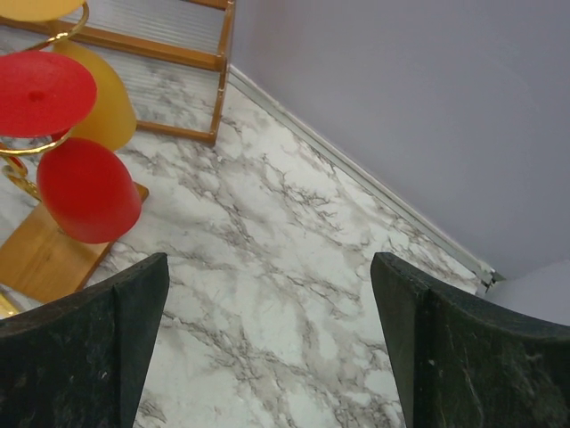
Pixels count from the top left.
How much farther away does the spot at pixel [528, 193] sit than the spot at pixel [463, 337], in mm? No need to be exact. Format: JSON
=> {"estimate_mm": 439}
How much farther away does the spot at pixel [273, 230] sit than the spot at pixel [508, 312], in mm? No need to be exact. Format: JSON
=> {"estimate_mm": 513}
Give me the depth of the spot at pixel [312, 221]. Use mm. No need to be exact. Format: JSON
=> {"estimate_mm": 621}
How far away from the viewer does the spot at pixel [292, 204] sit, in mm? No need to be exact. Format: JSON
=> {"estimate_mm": 625}
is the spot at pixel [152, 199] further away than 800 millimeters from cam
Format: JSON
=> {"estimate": false}
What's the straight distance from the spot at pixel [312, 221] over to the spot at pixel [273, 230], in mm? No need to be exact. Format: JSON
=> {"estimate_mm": 72}
